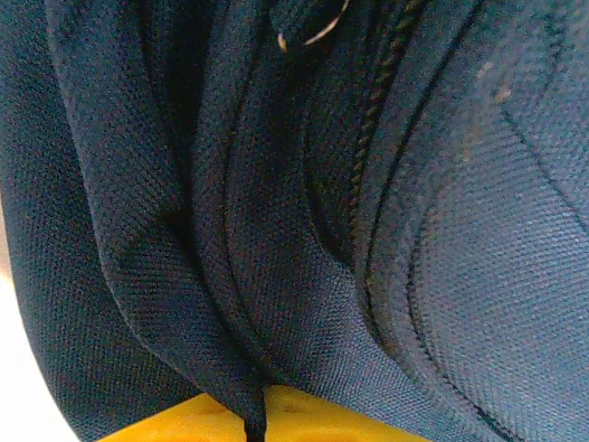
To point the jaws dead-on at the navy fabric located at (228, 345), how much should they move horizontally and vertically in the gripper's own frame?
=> The horizontal and vertical correction to target the navy fabric located at (228, 345) is 0.2 inches to the left and 0.7 inches up.
